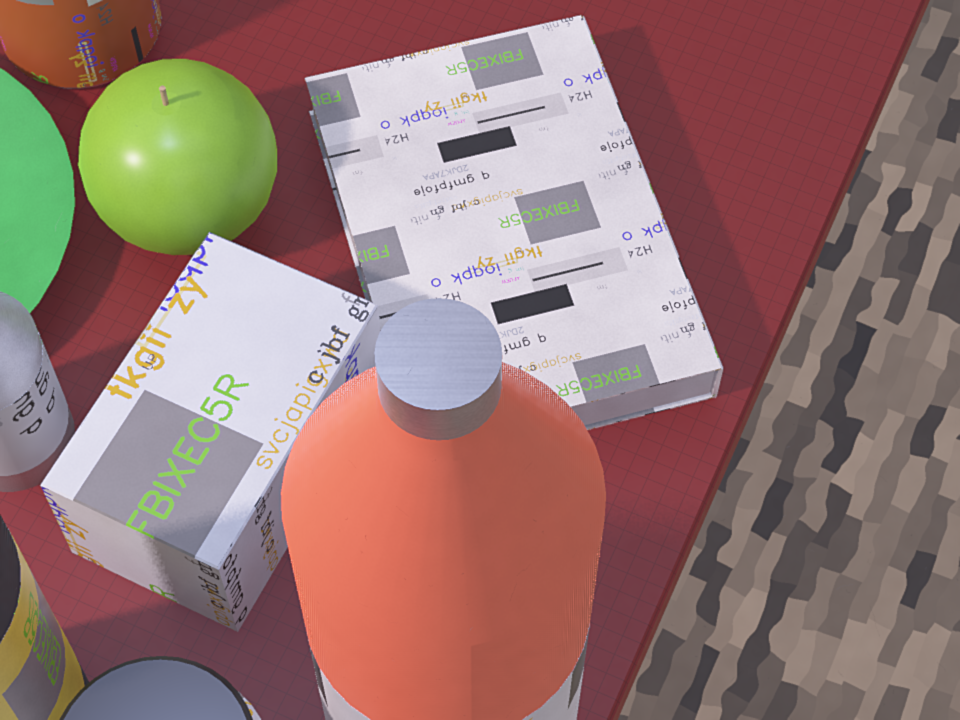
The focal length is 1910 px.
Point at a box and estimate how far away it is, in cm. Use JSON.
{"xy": [208, 429], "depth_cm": 71.6}
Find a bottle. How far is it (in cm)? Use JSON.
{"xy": [445, 531], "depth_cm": 47.6}
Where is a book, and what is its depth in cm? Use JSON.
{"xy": [518, 214], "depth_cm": 80.8}
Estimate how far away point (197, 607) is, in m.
0.74
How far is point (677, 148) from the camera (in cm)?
85.6
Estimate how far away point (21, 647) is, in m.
0.60
